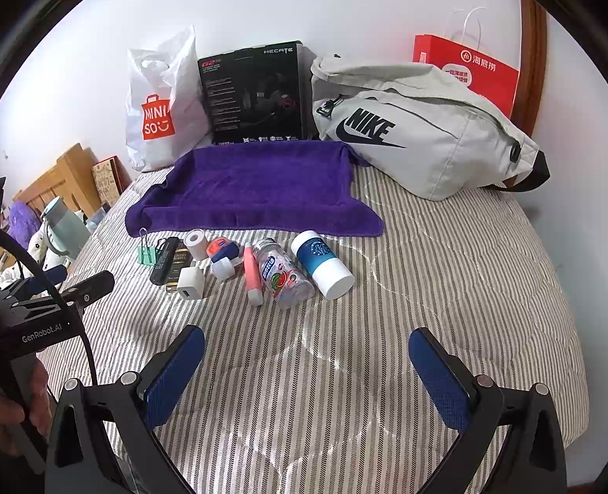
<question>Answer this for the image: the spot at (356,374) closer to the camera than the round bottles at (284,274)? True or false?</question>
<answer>True</answer>
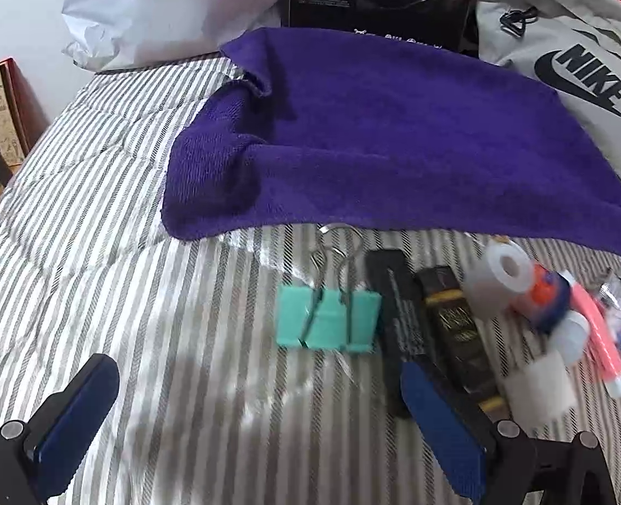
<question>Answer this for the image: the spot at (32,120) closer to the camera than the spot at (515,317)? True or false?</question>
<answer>False</answer>
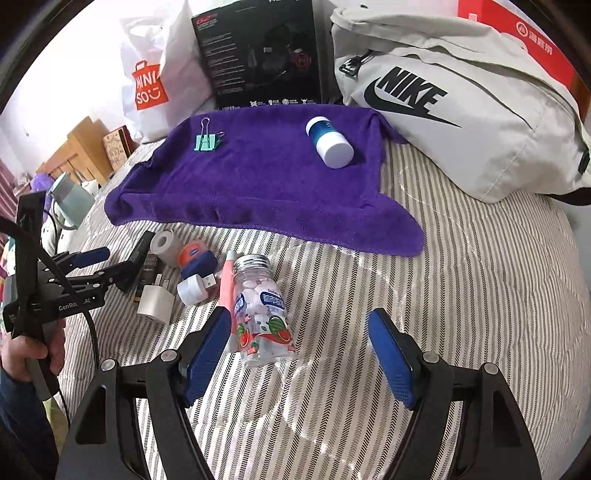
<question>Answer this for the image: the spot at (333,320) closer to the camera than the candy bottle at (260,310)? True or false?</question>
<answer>False</answer>
